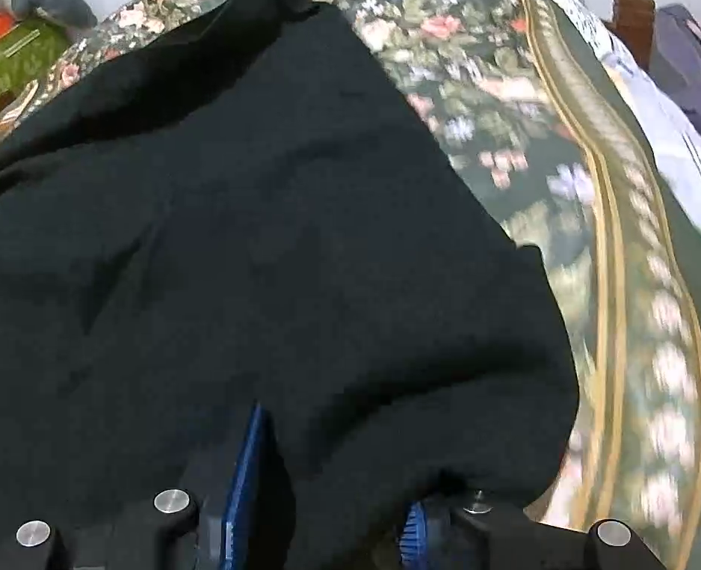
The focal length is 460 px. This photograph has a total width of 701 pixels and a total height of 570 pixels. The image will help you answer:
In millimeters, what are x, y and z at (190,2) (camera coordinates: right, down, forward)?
(-221, -410, 545)

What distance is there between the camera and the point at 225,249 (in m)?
0.16

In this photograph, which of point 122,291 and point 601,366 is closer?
point 601,366

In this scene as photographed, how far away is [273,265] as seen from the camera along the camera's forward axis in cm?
15.3

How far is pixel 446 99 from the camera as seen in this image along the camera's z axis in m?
0.23

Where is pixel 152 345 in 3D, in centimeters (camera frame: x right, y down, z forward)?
(-6.6, 2.0, 14.3)

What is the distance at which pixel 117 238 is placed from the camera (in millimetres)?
173

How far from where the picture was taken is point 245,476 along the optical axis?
0.08m

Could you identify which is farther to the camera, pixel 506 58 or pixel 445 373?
pixel 506 58

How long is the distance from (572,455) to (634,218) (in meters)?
0.09

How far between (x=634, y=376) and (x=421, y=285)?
71mm

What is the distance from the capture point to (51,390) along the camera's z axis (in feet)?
0.46

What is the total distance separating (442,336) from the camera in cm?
12.1

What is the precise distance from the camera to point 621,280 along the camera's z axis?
13.3 centimetres

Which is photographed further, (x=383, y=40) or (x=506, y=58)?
(x=383, y=40)

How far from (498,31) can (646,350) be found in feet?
1.25

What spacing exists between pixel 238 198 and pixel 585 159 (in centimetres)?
14.4
